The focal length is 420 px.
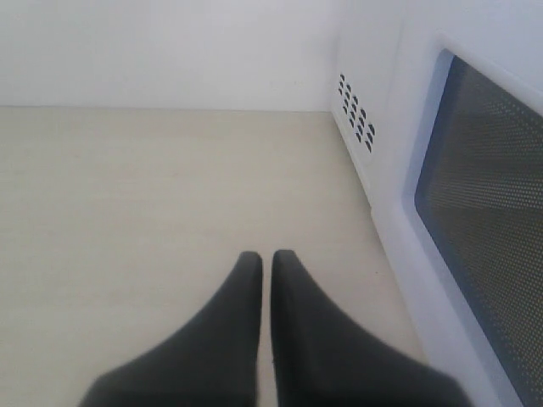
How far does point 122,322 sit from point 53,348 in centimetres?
4.8

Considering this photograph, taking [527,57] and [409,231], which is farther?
[409,231]

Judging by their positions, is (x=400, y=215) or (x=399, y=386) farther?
(x=400, y=215)

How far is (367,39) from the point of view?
0.453m

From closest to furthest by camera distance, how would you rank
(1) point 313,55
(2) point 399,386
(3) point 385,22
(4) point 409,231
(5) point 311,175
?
(2) point 399,386 < (4) point 409,231 < (3) point 385,22 < (5) point 311,175 < (1) point 313,55

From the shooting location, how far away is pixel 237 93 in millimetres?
628

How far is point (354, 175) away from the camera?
50.0 centimetres

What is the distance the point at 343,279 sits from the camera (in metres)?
0.360

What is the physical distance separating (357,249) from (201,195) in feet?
0.587

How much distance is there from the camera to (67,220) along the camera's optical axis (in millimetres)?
420

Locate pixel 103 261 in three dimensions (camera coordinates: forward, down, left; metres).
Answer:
(0.373, 0.068, 0.148)

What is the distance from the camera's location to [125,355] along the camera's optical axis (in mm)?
297

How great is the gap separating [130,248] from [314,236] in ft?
0.570

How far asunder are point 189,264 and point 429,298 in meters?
0.199

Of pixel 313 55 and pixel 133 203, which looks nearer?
pixel 133 203

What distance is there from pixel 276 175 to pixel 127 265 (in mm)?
203

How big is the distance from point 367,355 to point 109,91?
635mm

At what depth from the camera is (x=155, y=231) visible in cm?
40.9

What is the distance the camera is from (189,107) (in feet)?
2.101

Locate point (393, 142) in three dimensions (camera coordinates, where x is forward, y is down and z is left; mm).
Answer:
(372, -37, -110)

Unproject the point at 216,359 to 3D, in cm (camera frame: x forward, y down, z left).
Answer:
(6.2, 2.6, 0.8)

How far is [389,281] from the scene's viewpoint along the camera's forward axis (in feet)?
1.177

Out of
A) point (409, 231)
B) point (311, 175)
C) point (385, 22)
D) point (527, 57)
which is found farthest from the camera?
point (311, 175)
